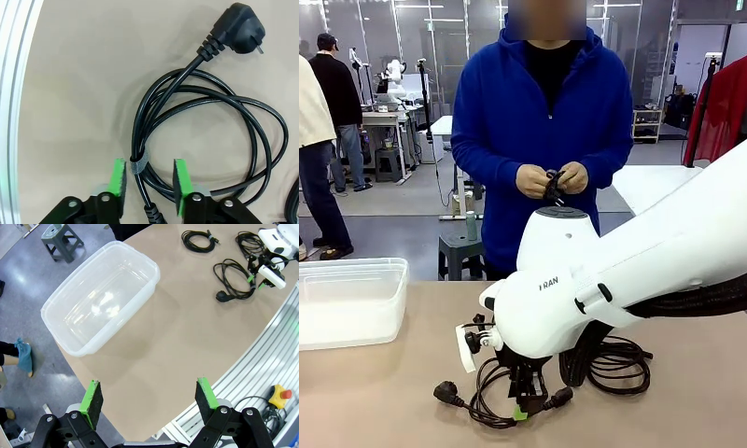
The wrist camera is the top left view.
How far does the spot at pixel 4,91 lie from the point of view of this shot? No need to be exact.

Approximately 0.31 metres

Guess how far the spot at pixel 155,208 is from the lens. No need to be exact.

Approximately 0.18 metres

Distance, the spot at pixel 155,208 to the spot at pixel 93,80? No need to be exact.

Approximately 0.13 metres

how far away is the spot at pixel 93,80 from the camera in this shot
No need to be exact.

Approximately 0.17 metres

distance from camera to the spot at pixel 37,45? No need to be exact.

Approximately 0.16 metres

